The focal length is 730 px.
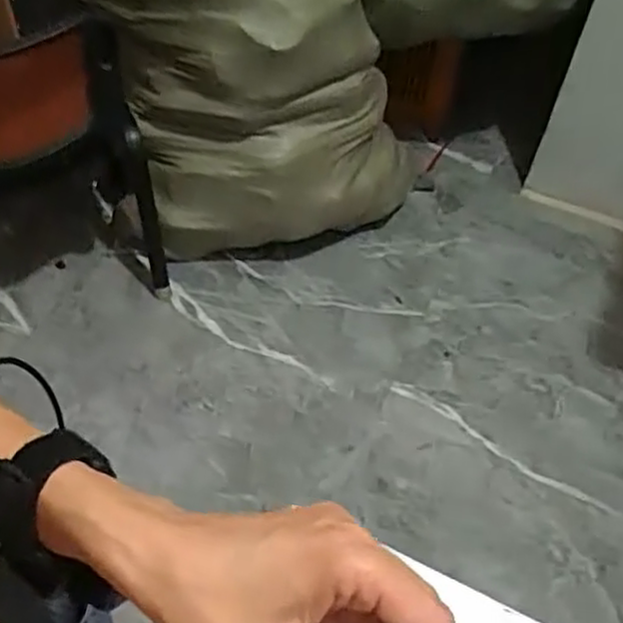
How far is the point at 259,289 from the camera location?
5.925 feet

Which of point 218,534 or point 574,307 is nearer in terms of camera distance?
point 218,534

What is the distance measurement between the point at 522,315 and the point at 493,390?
0.832 feet

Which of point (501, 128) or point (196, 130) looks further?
point (501, 128)

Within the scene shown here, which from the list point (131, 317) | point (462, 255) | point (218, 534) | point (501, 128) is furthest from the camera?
point (501, 128)

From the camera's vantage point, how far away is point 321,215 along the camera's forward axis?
5.646 ft

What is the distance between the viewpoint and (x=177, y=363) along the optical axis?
1640mm

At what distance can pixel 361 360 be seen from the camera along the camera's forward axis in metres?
1.679

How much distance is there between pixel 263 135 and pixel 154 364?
0.574 m

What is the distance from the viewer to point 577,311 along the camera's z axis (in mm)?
1863

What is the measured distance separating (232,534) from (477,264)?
1.707 meters

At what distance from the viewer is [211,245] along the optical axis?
1793 millimetres

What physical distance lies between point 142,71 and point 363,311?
2.514 ft

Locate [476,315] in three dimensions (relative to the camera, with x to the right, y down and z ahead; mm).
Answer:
(400, 8, 1842)

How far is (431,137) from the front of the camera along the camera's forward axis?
88.81 inches

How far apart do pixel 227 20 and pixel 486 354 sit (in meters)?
0.947

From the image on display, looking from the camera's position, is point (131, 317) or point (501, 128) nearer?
point (131, 317)

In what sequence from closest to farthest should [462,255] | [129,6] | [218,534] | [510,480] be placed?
[218,534] < [129,6] < [510,480] < [462,255]

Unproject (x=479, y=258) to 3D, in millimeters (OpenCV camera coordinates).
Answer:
(427, -140, 1922)

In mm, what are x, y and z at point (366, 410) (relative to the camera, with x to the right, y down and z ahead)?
(117, 215, 1629)

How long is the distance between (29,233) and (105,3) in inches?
28.33

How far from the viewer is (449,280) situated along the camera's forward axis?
6.229 feet

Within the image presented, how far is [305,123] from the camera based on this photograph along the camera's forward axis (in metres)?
1.648
